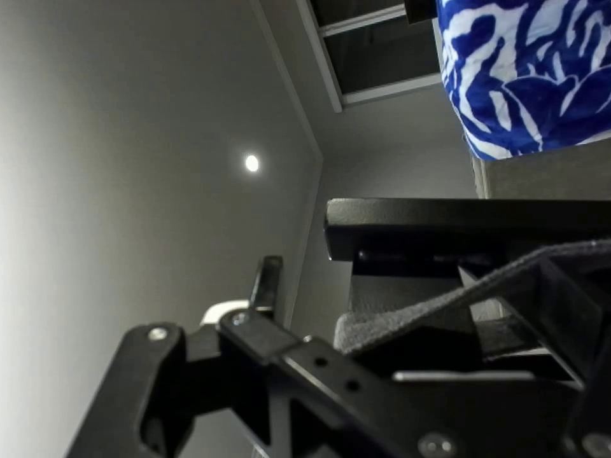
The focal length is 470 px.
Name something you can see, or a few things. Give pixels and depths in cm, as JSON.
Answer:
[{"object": "strap", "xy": [412, 311], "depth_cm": 18.5}]

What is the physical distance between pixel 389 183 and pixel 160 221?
2516 mm

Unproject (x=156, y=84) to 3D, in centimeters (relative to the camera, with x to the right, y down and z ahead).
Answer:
(-88.7, -86.5, 283.1)

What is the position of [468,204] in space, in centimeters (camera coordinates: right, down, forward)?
(7.8, -1.2, 22.0)

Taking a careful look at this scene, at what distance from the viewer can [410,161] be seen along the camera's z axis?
15.292 feet

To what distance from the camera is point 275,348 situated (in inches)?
3.92

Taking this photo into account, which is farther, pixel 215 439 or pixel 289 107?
pixel 289 107

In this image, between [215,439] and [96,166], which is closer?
[96,166]

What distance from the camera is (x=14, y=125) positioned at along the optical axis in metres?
1.940

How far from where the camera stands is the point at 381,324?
0.183 m

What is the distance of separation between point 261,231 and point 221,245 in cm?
60.3

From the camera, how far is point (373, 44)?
4529mm

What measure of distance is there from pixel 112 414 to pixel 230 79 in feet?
12.628

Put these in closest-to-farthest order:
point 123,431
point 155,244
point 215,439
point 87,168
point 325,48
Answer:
point 123,431, point 87,168, point 155,244, point 215,439, point 325,48

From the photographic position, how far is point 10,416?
1.758 meters

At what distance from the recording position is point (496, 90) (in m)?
1.081

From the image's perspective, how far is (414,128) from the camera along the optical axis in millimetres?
4662

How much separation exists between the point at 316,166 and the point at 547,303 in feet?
16.398
